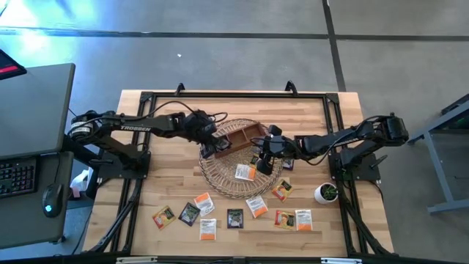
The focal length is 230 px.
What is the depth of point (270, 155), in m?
0.894
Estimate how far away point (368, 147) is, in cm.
78.8
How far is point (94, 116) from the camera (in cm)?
71.5
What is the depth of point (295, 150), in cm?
79.2
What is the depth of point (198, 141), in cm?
91.4
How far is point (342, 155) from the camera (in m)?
0.921
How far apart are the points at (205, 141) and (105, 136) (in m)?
0.347
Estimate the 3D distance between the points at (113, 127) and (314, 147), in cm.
63.2
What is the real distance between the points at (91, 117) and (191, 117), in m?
0.302
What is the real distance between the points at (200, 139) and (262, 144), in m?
0.242
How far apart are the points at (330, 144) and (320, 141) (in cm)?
3.4
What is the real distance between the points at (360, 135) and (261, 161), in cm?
34.6
